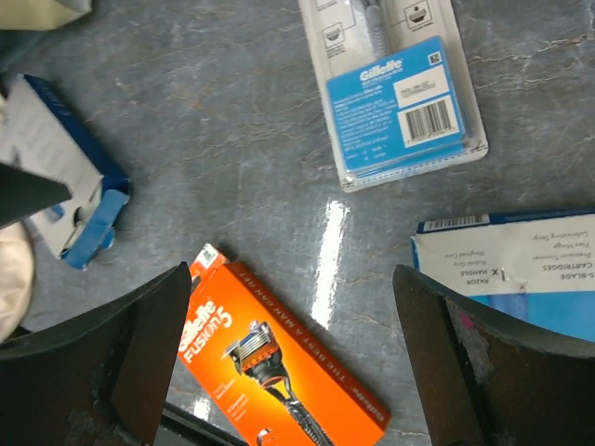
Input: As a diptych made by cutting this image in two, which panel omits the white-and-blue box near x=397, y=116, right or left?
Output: left
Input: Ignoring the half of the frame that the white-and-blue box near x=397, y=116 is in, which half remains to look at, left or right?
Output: left
